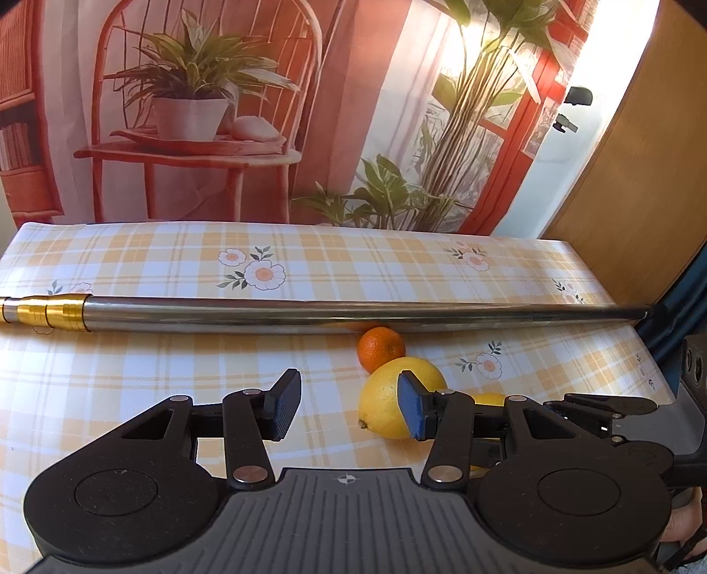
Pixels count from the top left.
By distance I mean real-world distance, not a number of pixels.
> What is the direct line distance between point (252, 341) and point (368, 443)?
11.6 cm.
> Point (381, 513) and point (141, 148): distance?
66.8 cm.
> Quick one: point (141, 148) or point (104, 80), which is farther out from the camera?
Point (141, 148).
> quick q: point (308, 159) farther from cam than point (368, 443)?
Yes.
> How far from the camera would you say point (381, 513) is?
4.8 cm.
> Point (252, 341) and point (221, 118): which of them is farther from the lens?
Point (221, 118).
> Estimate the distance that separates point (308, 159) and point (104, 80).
43.1 cm.
